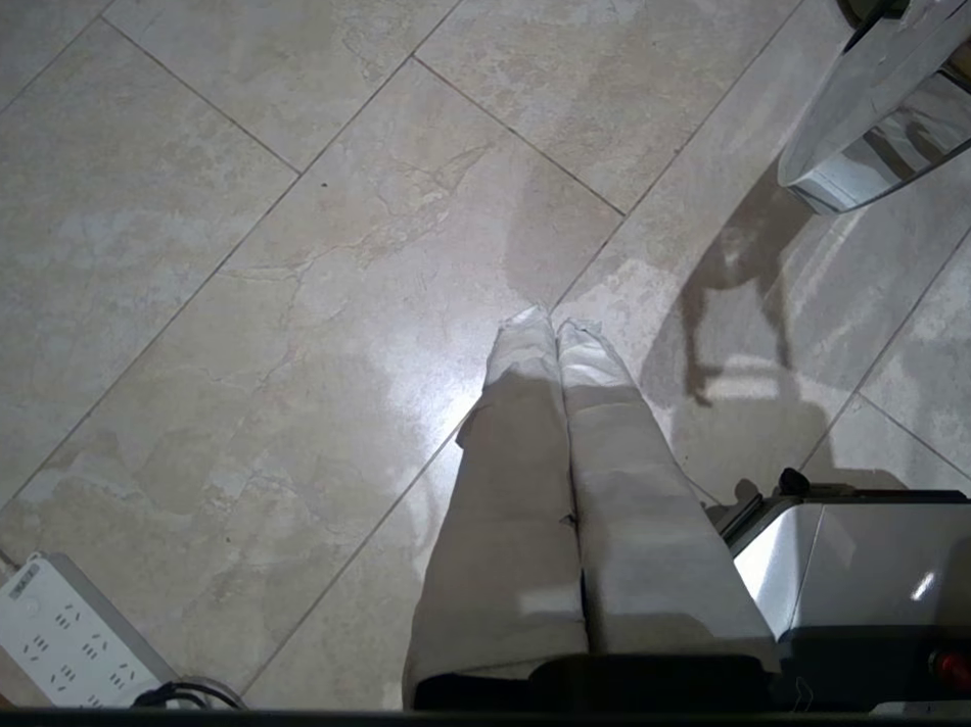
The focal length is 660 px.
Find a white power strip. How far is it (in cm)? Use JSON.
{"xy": [67, 639], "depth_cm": 73.2}
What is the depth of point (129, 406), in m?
0.783
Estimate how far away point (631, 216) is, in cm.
80.2
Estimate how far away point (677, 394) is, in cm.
77.3
